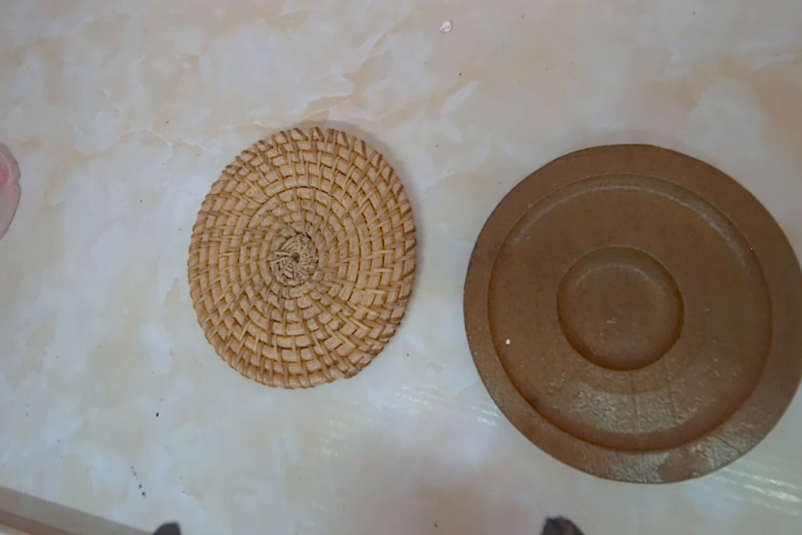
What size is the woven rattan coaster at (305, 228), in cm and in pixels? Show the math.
Real size ≈ 10.5 cm
Edges: (302, 128), (302, 386)
Apparent size = 386 − 128 = 258 px
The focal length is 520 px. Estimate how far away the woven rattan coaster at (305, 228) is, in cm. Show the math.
Depth = focal length × real size / apparent size = 520 × 10.5 / 258 = 21.2 cm
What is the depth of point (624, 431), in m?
0.176
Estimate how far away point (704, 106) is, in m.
0.196
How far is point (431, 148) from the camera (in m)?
0.223
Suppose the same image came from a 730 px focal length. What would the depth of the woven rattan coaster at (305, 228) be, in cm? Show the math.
Depth = focal length × real size / apparent size = 730 × 10.5 / 258 = 29.7 cm
